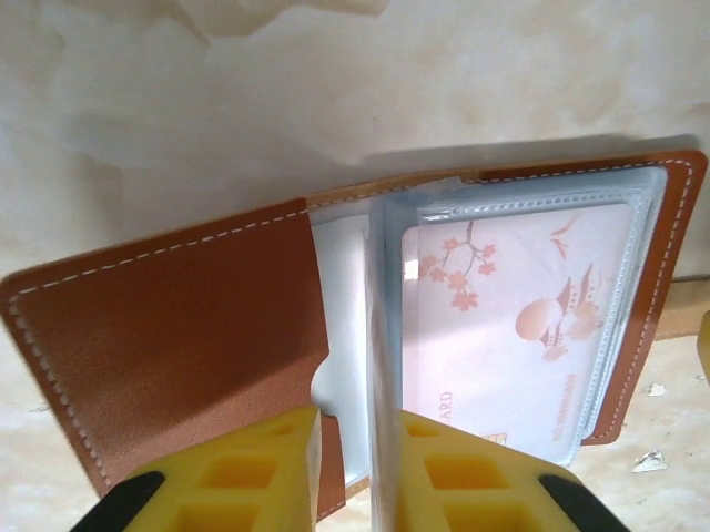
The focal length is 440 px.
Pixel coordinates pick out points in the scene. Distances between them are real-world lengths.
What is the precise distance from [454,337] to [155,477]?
2.76 inches

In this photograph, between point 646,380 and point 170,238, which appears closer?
point 170,238

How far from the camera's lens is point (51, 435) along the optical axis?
130mm

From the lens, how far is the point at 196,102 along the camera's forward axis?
9.1cm

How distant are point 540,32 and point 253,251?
0.249ft

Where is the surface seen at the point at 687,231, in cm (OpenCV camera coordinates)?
(9.6, -1.1, 12.1)

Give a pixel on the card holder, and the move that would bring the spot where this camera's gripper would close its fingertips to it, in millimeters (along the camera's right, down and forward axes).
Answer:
(166, 334), offset (-34, -22, -14)

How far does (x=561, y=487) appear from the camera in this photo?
0.061 m

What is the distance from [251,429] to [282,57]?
0.240 feet

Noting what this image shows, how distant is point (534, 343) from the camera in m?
0.112

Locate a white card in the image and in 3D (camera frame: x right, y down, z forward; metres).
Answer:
(344,311), at (-0.001, 0.010, 0.105)

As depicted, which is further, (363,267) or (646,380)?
(646,380)

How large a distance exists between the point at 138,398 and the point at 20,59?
0.226 feet

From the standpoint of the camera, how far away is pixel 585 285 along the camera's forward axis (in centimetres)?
10.7

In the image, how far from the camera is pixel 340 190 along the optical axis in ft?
0.327

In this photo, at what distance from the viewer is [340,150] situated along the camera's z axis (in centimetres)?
9.9

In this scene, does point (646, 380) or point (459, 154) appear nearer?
point (459, 154)

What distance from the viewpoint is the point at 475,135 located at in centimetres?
10.1

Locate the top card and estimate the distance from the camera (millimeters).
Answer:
[521,321], 108 millimeters

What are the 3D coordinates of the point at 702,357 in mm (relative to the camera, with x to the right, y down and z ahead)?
(100, 25, 122)
